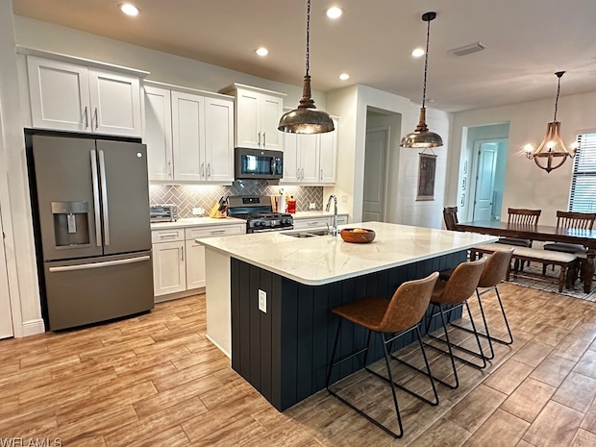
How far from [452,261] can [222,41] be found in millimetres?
3413

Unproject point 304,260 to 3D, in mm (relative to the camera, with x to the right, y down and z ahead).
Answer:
(38, 233, 1988)

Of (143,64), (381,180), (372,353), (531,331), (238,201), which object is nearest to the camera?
(372,353)

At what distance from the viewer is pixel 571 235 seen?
13.7ft

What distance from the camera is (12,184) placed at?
8.94 ft

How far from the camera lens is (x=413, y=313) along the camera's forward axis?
187 centimetres

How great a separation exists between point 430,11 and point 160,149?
3078 millimetres

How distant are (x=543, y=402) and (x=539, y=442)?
0.44m

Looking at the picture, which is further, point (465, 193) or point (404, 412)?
point (465, 193)

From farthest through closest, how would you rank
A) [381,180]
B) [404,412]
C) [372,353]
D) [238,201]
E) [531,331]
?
[381,180], [238,201], [531,331], [372,353], [404,412]

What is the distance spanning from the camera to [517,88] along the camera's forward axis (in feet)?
17.2

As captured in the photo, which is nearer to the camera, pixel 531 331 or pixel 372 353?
pixel 372 353

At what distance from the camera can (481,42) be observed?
3518mm

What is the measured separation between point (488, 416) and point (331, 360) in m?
1.00

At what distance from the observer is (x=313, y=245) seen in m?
2.50

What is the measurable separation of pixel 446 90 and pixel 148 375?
18.9ft

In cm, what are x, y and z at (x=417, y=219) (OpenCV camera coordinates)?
(247, -8, 666)

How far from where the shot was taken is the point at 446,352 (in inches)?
107

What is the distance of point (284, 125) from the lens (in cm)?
220

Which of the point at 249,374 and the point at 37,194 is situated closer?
the point at 249,374

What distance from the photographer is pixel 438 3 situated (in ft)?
9.04

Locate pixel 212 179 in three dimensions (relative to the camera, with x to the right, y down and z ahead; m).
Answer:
(-1.10, -0.57, 4.15)

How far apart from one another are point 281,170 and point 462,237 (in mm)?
2643
